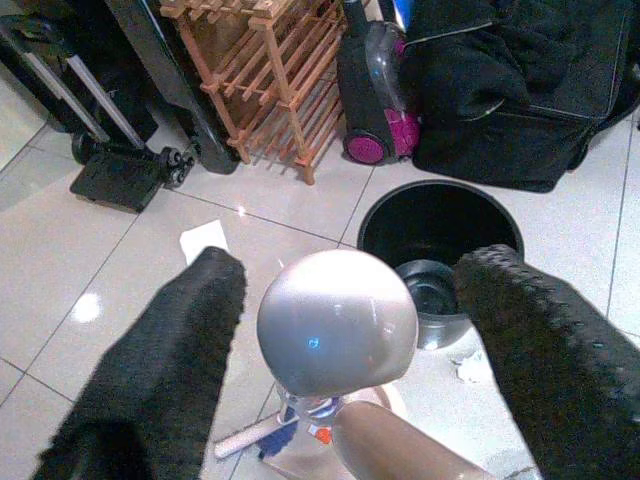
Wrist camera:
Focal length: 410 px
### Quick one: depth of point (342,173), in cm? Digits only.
105.0

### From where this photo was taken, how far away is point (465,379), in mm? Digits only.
766

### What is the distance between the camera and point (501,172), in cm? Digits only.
90.9

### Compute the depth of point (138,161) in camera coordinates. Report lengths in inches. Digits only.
43.7

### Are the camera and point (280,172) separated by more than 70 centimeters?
yep

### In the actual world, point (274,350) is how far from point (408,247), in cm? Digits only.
77.7

